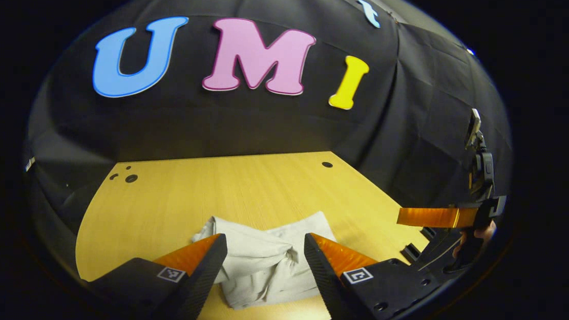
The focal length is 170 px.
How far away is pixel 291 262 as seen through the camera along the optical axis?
0.900ft

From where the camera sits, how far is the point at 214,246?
0.349ft

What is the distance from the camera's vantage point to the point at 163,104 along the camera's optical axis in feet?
1.213

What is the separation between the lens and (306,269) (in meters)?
0.265

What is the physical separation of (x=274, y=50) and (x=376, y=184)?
951 mm

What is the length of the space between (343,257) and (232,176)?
52.1 cm

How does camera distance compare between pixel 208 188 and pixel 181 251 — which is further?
pixel 208 188

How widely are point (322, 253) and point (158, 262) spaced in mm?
115

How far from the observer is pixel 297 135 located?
690 mm

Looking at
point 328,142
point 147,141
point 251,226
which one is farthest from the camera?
point 328,142

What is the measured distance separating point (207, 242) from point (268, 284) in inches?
8.61

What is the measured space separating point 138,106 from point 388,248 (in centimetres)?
89.9

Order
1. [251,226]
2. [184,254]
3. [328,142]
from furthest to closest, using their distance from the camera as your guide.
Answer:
[328,142] → [251,226] → [184,254]

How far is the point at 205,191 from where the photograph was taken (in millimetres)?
457

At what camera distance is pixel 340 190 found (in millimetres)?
586

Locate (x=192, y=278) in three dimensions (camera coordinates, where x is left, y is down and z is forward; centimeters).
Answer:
(4.9, 7.6, 5.7)

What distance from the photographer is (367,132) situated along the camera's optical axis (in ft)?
2.763

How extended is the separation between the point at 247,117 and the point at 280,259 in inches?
19.32

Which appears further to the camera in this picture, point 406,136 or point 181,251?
point 406,136

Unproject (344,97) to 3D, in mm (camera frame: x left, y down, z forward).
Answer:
(-272, -312, 640)

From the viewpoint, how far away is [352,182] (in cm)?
66.3

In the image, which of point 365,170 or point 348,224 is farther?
point 365,170

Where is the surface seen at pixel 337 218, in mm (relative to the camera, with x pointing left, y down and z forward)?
(-163, 197, 445)
